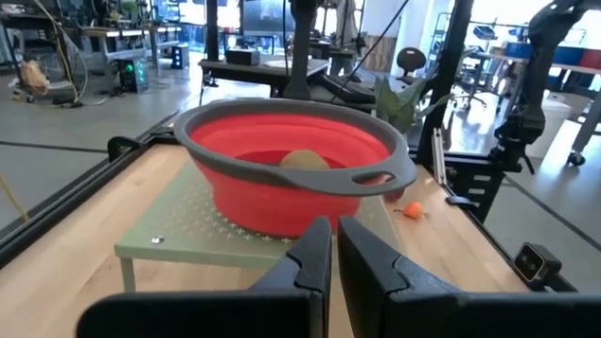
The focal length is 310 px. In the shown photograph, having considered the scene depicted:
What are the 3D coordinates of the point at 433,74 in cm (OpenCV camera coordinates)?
(32.1, -22.7, 73.2)

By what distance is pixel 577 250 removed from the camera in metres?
2.02

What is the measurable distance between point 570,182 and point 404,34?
285.6 centimetres

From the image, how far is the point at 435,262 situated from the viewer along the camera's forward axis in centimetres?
46.6

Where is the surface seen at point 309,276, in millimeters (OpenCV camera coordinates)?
(2, 23, 64)

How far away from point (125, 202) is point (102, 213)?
1.67 inches

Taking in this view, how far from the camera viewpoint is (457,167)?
837 millimetres

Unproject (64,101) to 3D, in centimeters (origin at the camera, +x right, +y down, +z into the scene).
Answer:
(-302.8, -86.3, 393.4)

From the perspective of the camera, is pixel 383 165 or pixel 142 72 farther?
pixel 142 72

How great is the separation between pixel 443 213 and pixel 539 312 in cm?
62.9

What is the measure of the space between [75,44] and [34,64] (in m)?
0.65

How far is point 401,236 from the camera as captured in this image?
52.4 cm

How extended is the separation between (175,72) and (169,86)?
0.74 metres

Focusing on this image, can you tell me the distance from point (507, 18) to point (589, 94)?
146.8 cm

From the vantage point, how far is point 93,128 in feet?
10.59

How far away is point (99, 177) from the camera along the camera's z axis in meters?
0.59

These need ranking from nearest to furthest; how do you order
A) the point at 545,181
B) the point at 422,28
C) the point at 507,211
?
the point at 507,211
the point at 545,181
the point at 422,28

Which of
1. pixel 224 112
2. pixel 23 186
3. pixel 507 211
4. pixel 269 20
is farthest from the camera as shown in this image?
pixel 507 211

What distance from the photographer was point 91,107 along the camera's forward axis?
3850mm

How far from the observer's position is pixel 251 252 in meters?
0.23

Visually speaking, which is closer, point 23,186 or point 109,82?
point 23,186

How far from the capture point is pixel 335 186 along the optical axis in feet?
0.57

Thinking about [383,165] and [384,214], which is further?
[384,214]
